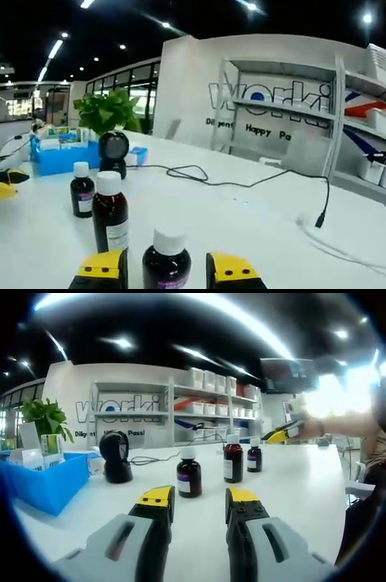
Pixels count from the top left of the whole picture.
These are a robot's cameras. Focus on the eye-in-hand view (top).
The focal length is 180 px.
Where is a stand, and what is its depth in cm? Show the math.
Pixel: (114, 153)
Endpoints: (98, 152), (126, 155)
Apparent span = √((126 - 98)² + (155 - 152)²) = 28 px
True span ≈ 7.6 cm
Depth = focal length × true span / apparent span = 180 × 7.6 / 28 = 48.9 cm
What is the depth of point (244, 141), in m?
2.581
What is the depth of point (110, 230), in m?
0.197
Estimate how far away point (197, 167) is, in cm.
70.2
